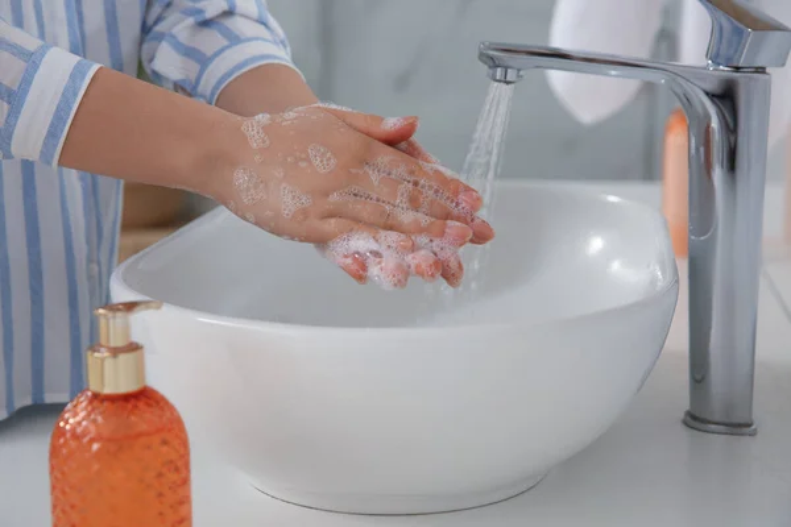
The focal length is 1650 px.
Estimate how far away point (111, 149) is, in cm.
117.7
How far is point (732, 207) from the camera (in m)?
1.323
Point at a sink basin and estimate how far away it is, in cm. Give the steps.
Pixel: (409, 352)
Opposite edges: (152, 376), (666, 328)
Span in the image = sqrt((666 - 152)^2 + (376 - 328)^2) = 516 px
Actual span ≈ 35.0 cm
Distance = focal length * actual span / span in the image = 1650 * 35.0 / 516 = 111.9 cm
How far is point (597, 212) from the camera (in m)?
1.535
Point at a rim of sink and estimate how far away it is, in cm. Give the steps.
Pixel: (408, 328)
Opposite edges: (111, 289), (673, 261)
Span in the image = sqrt((673 - 111)^2 + (289 - 261)^2) = 563 px
Actual span ≈ 40.1 cm
Distance = focal length * actual span / span in the image = 1650 * 40.1 / 563 = 117.5 cm
